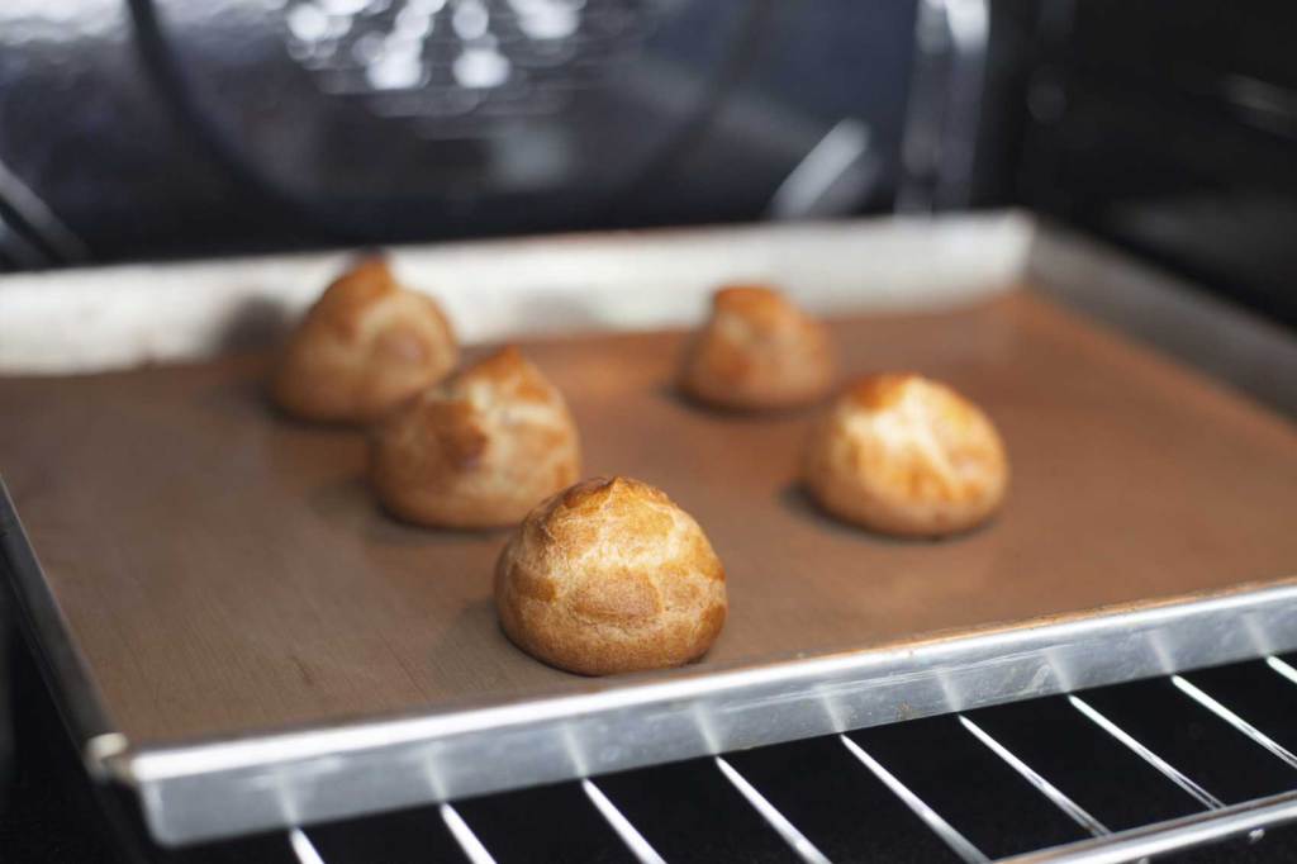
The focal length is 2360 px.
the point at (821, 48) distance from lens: 0.816 m.
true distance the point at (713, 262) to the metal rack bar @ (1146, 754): 0.321 m.
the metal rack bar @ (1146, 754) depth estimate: 0.515 m.
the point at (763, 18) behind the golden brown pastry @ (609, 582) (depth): 0.236 m.
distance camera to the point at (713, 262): 0.797 m.
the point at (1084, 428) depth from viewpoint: 0.727 m.
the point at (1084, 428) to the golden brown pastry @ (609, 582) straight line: 0.224 m.
